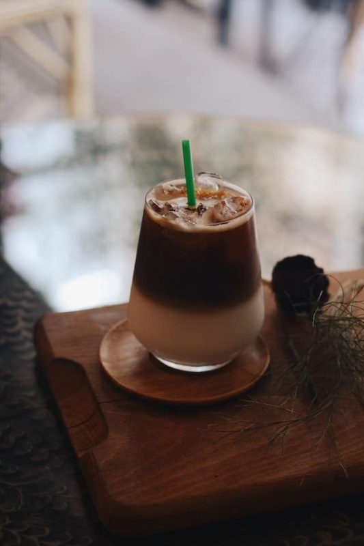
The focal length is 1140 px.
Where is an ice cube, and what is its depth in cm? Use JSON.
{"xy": [229, 209], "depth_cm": 70.7}
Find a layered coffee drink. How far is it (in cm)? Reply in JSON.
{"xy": [197, 275], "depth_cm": 70.2}
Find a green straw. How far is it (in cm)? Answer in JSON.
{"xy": [188, 173], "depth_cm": 70.6}
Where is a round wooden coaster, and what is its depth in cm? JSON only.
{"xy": [175, 381], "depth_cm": 73.3}
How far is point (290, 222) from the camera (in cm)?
96.6
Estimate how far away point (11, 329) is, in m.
0.816
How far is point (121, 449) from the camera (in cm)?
67.8
